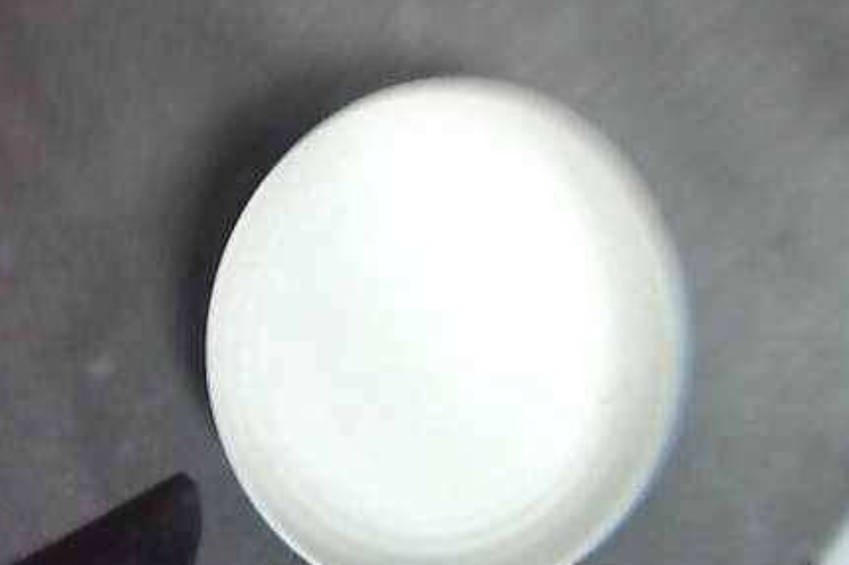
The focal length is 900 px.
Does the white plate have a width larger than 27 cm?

No

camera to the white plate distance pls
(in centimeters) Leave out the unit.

37.3

